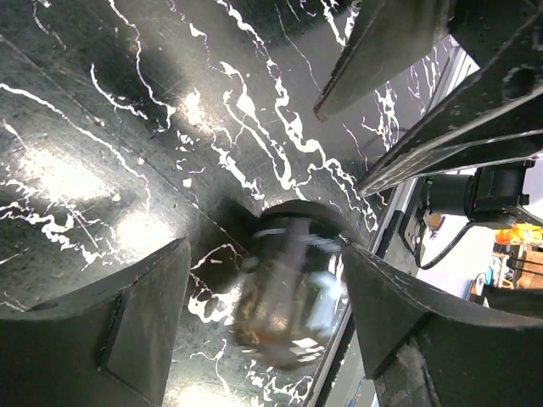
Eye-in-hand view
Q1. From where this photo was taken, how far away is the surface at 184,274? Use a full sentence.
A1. The estimated depth of the surface at 184,274 from the camera is 0.14 m.

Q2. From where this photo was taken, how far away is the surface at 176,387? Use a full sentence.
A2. The estimated depth of the surface at 176,387 from the camera is 0.24 m.

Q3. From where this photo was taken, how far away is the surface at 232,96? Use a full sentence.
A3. The estimated depth of the surface at 232,96 from the camera is 0.25 m.

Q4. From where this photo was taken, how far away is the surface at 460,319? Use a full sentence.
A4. The estimated depth of the surface at 460,319 from the camera is 0.06 m.

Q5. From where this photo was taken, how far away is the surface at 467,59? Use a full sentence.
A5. The estimated depth of the surface at 467,59 from the camera is 0.63 m.

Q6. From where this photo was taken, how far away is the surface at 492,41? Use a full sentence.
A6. The estimated depth of the surface at 492,41 from the camera is 0.14 m.

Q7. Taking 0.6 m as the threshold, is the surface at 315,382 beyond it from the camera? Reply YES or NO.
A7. NO

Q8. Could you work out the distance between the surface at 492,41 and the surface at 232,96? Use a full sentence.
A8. Taking depth into account, the surface at 492,41 and the surface at 232,96 are 0.17 m apart.

